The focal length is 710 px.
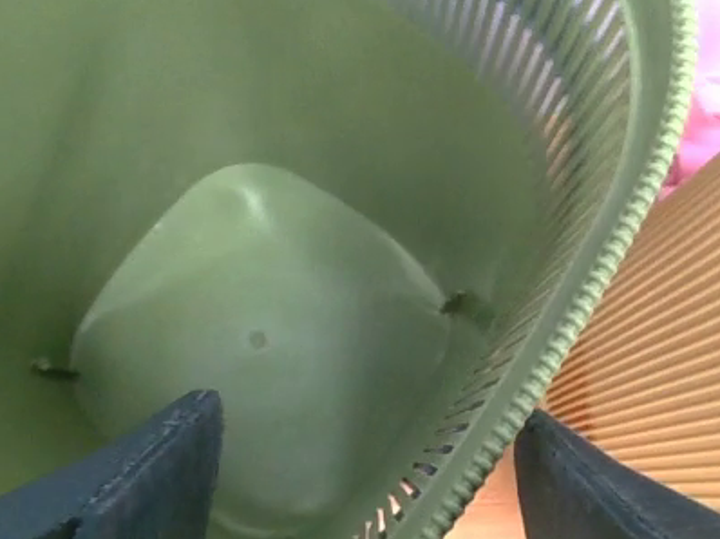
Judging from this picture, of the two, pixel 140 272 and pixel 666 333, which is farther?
pixel 140 272

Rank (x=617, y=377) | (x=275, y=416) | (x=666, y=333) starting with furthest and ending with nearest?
(x=275, y=416) → (x=617, y=377) → (x=666, y=333)

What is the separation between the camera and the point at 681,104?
0.128m

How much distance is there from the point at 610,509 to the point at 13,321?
34.0 centimetres

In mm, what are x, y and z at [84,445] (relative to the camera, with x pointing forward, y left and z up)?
(378, 150, -96)

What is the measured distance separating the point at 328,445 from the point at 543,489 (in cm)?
29.8

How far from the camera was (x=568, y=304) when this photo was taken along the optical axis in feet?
0.382

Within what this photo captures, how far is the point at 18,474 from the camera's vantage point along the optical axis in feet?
1.013

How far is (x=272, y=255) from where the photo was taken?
433 mm

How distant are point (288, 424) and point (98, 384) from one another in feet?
0.376

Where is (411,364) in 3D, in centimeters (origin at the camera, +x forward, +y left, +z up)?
(41.6, -3.0, -5.6)

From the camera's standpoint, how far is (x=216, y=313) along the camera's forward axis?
0.425 metres

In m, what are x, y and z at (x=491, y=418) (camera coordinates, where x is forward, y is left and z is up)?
(0.109, -0.021, -0.023)

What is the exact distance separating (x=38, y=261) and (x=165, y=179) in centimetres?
8.7

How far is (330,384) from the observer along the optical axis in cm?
41.4

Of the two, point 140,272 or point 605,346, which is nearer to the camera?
point 605,346

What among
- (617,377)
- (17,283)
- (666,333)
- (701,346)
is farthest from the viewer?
(17,283)

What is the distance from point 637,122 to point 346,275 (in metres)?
0.300

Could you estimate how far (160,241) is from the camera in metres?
0.436

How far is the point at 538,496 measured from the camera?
12.2 centimetres

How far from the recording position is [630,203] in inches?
4.86

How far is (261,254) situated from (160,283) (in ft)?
0.209

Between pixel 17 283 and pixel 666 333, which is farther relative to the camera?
pixel 17 283
